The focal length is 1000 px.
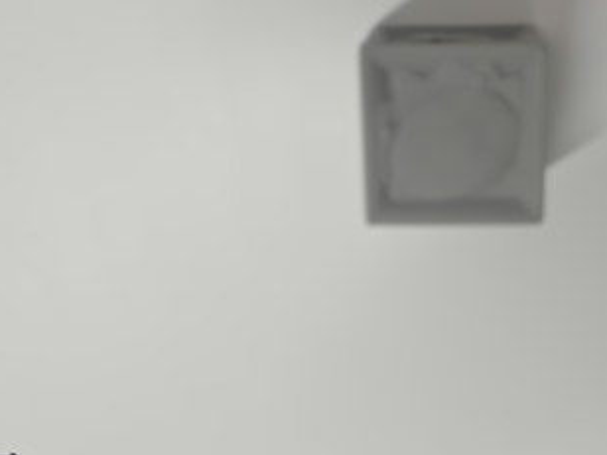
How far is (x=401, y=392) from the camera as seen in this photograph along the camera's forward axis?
373 mm

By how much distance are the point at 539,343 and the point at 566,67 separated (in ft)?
0.334

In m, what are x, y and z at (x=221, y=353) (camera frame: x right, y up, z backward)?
(-0.030, -0.047, -0.379)

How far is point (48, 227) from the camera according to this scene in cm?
37.3

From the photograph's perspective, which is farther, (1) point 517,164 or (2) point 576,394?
(2) point 576,394

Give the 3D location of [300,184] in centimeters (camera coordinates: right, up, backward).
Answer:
(-0.1, 1.5, -35.4)

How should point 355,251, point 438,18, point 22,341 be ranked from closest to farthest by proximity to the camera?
point 438,18, point 355,251, point 22,341

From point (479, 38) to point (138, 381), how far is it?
18.4 centimetres

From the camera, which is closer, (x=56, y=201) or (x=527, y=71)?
(x=527, y=71)

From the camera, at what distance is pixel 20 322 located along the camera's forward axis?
0.386 m

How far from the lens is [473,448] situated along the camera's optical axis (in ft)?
1.235

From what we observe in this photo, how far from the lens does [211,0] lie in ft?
1.115

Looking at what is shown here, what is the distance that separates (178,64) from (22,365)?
13.0cm

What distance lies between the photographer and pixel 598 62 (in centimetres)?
32.6

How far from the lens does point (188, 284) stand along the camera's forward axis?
372 mm

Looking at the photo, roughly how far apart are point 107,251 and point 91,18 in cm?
8.2

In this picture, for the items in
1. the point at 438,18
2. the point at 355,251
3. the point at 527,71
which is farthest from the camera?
the point at 355,251

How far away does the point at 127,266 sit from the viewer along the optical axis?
37.3 centimetres

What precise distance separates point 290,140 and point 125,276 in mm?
80

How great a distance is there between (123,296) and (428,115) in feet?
0.481

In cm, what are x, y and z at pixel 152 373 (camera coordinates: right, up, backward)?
(-5.5, -5.4, -38.5)

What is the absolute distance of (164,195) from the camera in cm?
36.3

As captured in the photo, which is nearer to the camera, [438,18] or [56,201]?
[438,18]
